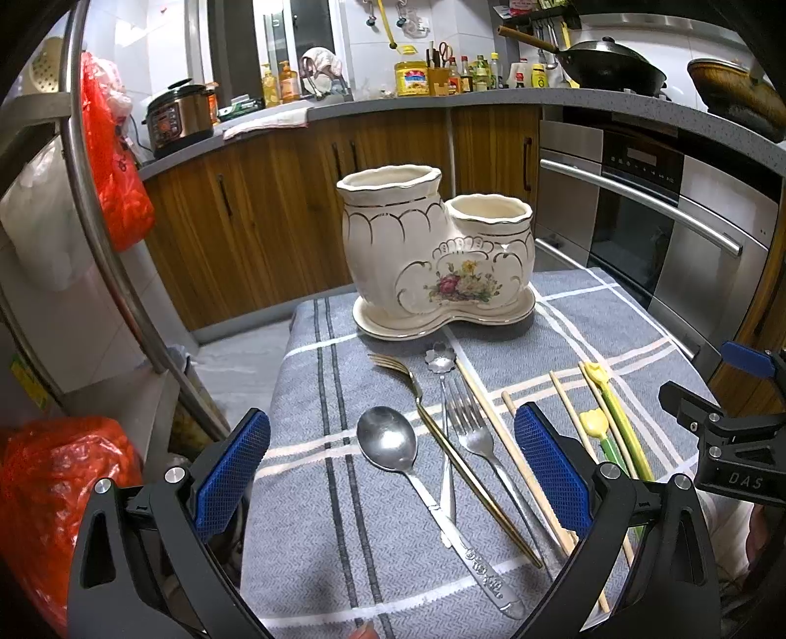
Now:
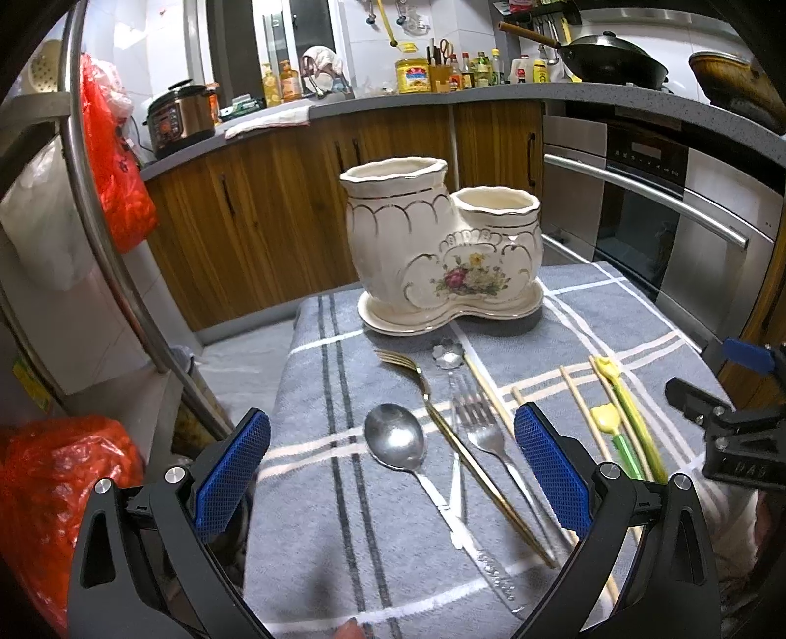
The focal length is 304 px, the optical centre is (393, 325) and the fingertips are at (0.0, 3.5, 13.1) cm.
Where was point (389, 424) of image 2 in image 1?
[381, 426]
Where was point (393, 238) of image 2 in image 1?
[387, 246]
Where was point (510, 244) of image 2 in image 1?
[502, 252]
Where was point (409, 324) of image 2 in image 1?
[402, 328]
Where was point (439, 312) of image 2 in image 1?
[432, 317]
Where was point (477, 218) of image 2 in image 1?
[470, 226]
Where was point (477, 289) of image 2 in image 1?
[469, 295]
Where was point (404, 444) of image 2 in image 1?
[396, 445]
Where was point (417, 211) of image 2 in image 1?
[411, 219]
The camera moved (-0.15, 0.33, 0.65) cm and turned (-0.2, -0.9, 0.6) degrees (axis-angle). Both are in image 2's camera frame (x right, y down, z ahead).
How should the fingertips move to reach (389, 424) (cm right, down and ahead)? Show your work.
In image 1: (381, 426)
Lens distortion: small
Without the rotation = (381, 426) rotated by (0.2, 0.9, -0.6) degrees = (387, 425)
Parallax in x = 387 - 389 = -2 px, too small to triangulate
Depth by eye: about 20.3 cm
Right of the camera: about -0.3 cm
Down from the camera: about 6.9 cm
Offset = (right, down, depth) - fingertips = (-0.3, 6.9, 20.3) - (0.0, 3.5, 13.1) = (-0.3, 3.4, 7.2) cm
Would closing now pinch that exact spot? no
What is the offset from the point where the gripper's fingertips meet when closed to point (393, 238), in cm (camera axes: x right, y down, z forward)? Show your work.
In image 1: (387, 246)
Lens distortion: small
Without the rotation = (387, 246) rotated by (0.2, 0.9, -0.6) degrees = (391, 245)
Parallax in y = 245 - 238 = 7 px, too small to triangulate
Depth by eye: about 21.4 cm
Right of the camera: about 0.0 cm
Down from the camera: about -6.3 cm
Offset = (right, down, depth) - fingertips = (0.0, -6.3, 21.4) - (0.0, 3.5, 13.1) = (0.0, -9.8, 8.3) cm
Would closing now pinch that exact spot? no
